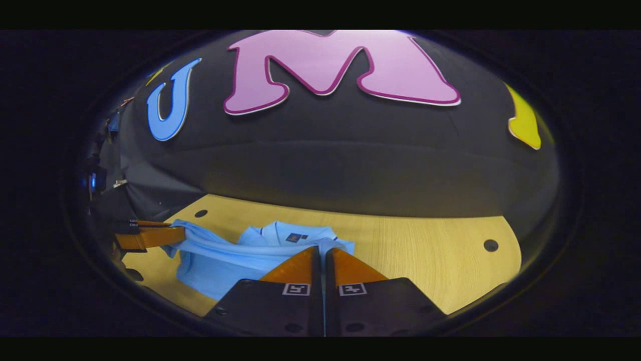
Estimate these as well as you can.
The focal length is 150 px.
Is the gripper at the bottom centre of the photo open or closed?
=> Closed, or very nearly so
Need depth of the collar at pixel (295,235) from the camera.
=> It's roughly 34.3 cm from the lens.
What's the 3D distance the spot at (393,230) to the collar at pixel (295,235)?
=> The distance is about 23.9 cm.
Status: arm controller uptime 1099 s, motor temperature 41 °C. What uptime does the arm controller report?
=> 1099 s
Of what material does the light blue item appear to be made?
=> It appears to be made of soft fabric.
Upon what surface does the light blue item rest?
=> It rests on a pale, wood-grained table.
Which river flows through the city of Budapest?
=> The Danube
